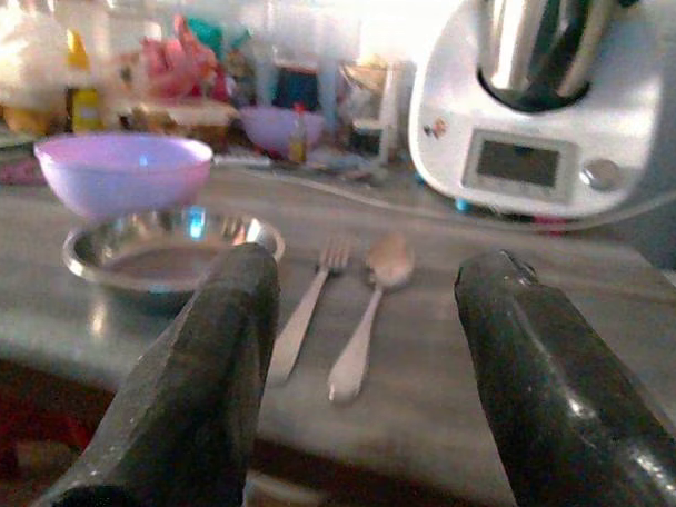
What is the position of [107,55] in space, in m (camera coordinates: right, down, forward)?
(-0.366, -0.315, 0.702)

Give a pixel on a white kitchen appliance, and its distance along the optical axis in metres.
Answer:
(545,92), 0.535 metres

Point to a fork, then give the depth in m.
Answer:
(308, 305), 0.294 m

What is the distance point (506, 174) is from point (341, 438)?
0.423 metres

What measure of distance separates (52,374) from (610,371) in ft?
0.883

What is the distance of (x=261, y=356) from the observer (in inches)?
3.12

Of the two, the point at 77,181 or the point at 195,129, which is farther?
the point at 195,129

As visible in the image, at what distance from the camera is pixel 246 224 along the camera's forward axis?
354 millimetres

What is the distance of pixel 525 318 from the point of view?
0.232ft

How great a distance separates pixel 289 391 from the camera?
222 millimetres

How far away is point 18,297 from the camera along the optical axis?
0.932 feet

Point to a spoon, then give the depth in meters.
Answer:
[367, 316], 0.286 meters

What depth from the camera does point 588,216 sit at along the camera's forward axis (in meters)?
0.514

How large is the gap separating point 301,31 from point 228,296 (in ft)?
2.636

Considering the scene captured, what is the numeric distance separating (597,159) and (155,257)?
47.9cm

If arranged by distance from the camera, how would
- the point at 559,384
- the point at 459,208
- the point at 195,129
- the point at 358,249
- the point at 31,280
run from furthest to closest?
the point at 195,129 > the point at 459,208 > the point at 358,249 > the point at 31,280 > the point at 559,384

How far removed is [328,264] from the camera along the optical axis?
35.3 centimetres

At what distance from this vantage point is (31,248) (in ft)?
1.142

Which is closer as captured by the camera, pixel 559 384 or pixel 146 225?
pixel 559 384

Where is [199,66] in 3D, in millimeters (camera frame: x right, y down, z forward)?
(-227, -307, 727)
